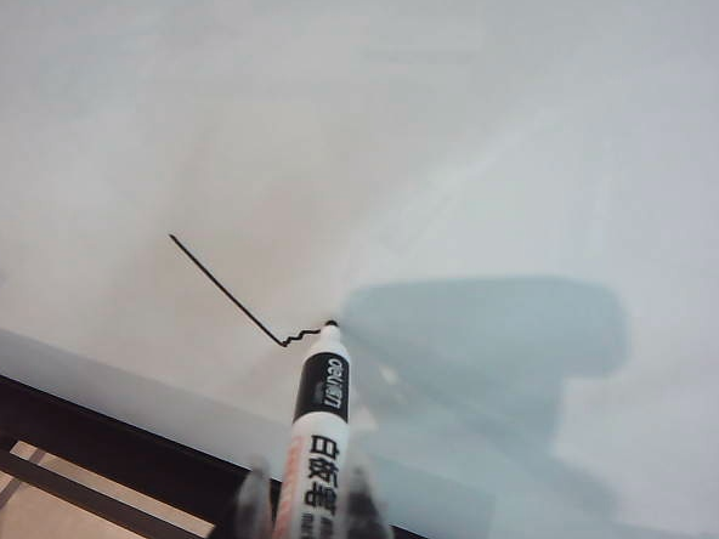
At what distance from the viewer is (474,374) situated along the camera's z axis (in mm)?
181

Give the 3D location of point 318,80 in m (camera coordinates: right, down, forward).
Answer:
(-0.009, -0.043, 0.125)

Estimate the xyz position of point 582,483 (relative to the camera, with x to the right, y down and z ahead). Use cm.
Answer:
(8.0, 7.7, 20.1)

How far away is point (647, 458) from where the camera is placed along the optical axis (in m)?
0.17

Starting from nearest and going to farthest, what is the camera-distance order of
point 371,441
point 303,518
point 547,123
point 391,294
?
1. point 303,518
2. point 547,123
3. point 391,294
4. point 371,441

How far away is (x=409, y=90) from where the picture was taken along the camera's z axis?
11.7cm

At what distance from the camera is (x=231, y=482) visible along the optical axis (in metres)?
0.35

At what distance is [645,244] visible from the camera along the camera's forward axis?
121 mm

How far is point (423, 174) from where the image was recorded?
0.432 feet

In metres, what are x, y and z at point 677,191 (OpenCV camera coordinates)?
(0.062, -0.015, 0.109)

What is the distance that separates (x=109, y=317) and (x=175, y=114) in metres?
0.15

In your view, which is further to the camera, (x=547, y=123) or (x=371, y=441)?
(x=371, y=441)

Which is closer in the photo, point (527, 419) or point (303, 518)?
point (303, 518)

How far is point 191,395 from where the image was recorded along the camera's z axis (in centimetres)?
30.2

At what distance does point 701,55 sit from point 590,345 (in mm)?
81

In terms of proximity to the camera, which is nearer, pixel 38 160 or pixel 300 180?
pixel 300 180

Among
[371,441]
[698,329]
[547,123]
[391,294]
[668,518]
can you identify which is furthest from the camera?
[371,441]

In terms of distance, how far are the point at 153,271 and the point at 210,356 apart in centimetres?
5.4

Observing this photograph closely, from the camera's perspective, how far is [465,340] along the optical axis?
0.17m

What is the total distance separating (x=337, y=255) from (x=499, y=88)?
2.92 inches

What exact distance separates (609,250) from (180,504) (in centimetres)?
31.8

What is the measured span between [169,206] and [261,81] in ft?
0.23

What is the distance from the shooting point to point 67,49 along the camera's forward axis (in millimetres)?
152
